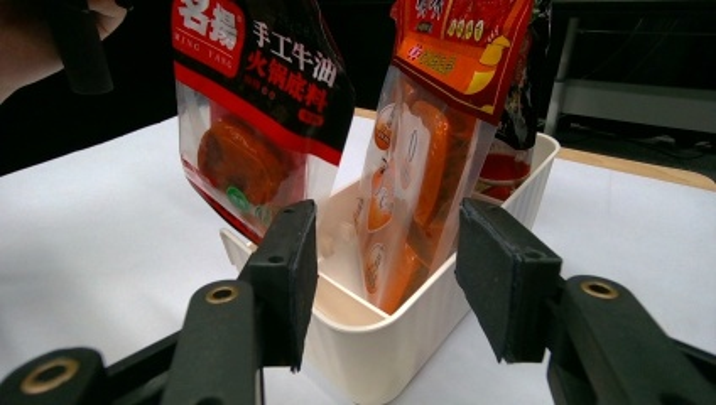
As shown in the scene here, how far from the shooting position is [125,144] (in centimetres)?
59.1

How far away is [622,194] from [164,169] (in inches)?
21.75

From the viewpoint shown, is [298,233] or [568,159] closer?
[298,233]

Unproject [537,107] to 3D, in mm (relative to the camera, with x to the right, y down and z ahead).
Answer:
(116, -61, 235)

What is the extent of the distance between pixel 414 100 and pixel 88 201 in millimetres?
431

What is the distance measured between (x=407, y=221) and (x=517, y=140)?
3.90 inches

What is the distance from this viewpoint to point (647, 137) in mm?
1813

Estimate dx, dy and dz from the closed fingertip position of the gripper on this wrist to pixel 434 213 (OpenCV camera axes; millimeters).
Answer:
(31, -1, 78)

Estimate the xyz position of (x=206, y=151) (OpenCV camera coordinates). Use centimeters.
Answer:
(-7.8, -2.7, 19.1)

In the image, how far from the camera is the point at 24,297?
31.9 cm

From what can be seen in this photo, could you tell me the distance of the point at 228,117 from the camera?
0.17 meters

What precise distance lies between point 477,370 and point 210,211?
31.2cm

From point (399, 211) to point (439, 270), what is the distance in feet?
0.18

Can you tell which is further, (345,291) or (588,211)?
(588,211)

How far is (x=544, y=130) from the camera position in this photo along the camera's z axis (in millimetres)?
1664

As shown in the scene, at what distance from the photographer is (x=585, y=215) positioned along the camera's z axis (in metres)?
0.35

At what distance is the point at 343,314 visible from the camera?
8.91 inches

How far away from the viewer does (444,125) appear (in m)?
0.18

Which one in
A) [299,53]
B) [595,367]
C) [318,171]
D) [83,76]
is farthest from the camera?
[83,76]

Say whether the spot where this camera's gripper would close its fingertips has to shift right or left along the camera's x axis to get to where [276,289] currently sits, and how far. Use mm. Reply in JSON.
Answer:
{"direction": "left", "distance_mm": 24}

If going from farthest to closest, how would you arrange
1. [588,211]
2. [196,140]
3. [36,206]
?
[36,206]
[588,211]
[196,140]

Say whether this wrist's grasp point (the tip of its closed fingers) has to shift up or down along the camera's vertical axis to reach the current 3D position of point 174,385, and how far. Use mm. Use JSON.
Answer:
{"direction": "down", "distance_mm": 17}

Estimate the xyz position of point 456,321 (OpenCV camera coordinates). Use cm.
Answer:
(6.6, 7.9, 24.3)

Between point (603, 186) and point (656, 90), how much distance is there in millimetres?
1428

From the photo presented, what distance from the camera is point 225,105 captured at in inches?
6.83

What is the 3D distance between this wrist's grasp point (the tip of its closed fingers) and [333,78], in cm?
6.7
